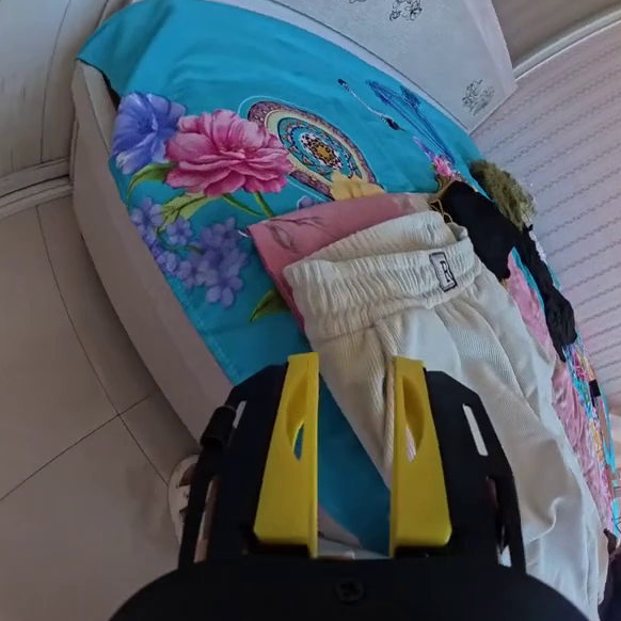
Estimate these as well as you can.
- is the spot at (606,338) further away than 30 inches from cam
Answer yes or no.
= Yes.
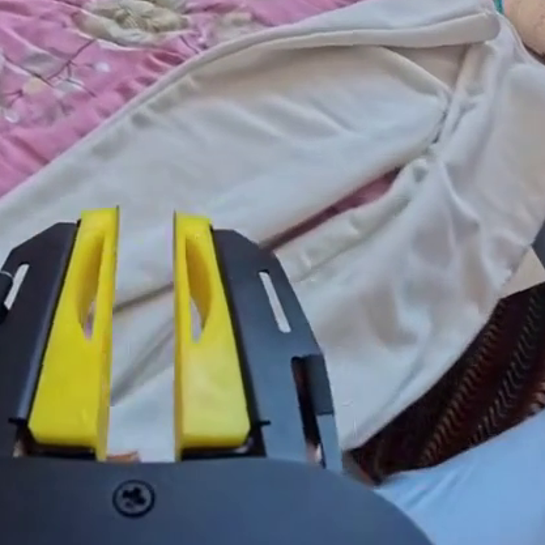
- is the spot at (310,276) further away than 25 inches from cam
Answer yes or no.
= No.
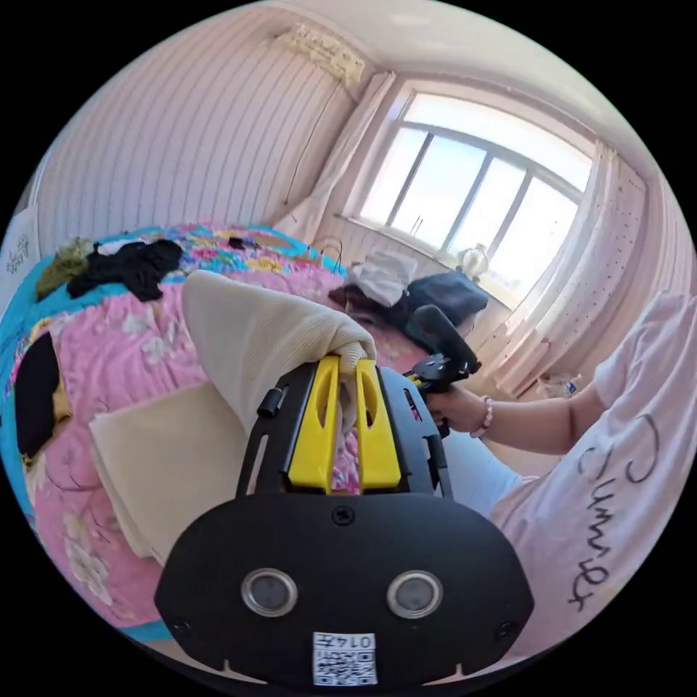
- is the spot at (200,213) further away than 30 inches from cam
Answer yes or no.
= Yes.
